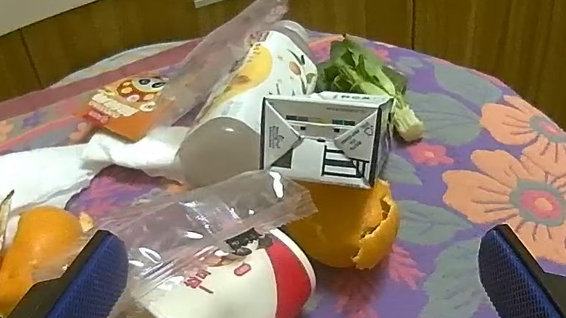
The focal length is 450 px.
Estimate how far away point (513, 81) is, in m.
1.01
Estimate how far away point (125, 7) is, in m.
0.52
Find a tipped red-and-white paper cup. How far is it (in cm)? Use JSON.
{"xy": [225, 305], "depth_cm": 16.7}
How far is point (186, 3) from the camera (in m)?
0.56
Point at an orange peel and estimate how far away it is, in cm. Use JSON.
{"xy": [348, 225], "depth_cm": 21.5}
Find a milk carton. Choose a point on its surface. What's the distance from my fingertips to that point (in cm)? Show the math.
Where the fingertips would meet: pixel (303, 226), depth ≈ 13.1 cm
Milk carton: pixel (327, 138), depth ≈ 20.4 cm
Forward = object depth - fingertip depth = 20.4 - 13.1 = 7.3 cm
Right of the fingertips ≈ 1.1 cm
Down from the fingertips ≈ -2.2 cm
Straight-line distance = sqrt(forward^2 + right^2 + down^2) = sqrt(7.3^2 + 1.1^2 + (-2.2)^2) = 7.7 cm
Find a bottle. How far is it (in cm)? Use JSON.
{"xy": [247, 95], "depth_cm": 26.4}
